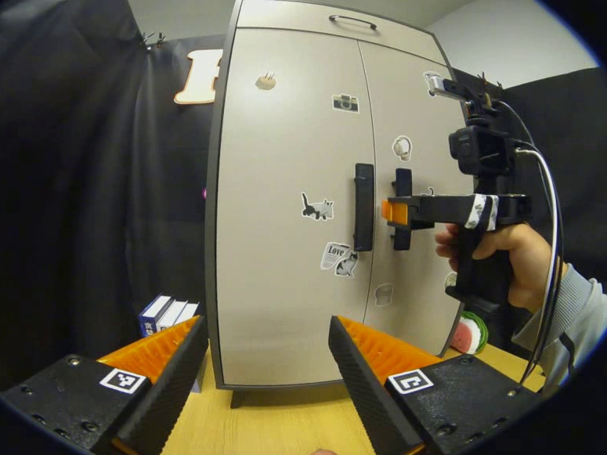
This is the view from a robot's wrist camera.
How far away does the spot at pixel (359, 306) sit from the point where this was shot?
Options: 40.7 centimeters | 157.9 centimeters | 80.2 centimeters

40.7 centimeters

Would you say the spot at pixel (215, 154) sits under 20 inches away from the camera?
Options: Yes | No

Yes

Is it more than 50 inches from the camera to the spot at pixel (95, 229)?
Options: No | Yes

No

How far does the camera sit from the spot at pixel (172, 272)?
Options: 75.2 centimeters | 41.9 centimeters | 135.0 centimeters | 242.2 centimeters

75.2 centimeters

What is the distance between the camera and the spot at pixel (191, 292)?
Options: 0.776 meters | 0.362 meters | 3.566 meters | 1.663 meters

0.776 meters

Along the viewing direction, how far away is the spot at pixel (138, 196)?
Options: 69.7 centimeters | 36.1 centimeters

69.7 centimeters

